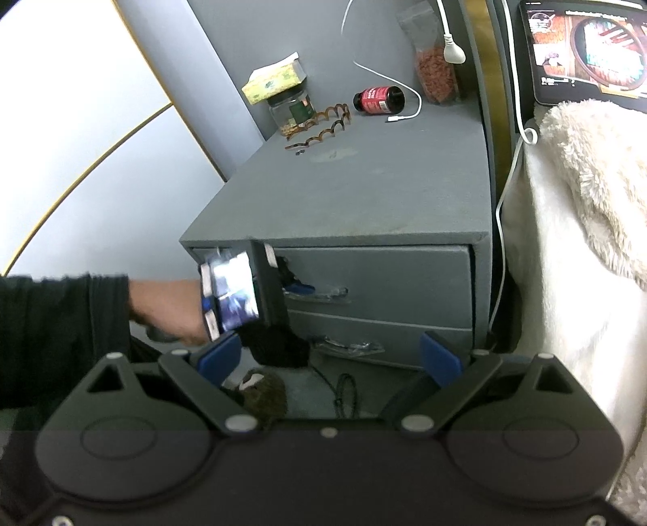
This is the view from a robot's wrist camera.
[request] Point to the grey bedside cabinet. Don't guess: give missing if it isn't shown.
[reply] (364, 194)
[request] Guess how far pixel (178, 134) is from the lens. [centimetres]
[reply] 56.4 cm
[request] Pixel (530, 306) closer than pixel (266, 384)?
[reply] yes
